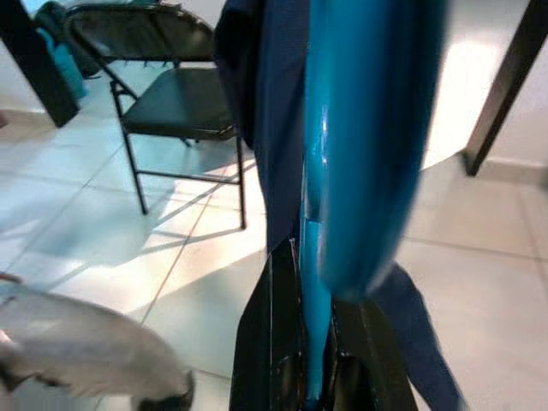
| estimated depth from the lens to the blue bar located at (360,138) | 5.3 cm. |
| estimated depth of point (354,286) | 6.2 cm. |
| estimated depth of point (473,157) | 115.5 cm. |
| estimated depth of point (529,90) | 95.4 cm. |
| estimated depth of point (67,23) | 86.4 cm. |
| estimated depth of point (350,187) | 5.5 cm. |
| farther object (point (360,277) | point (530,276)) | Point (530,276). |
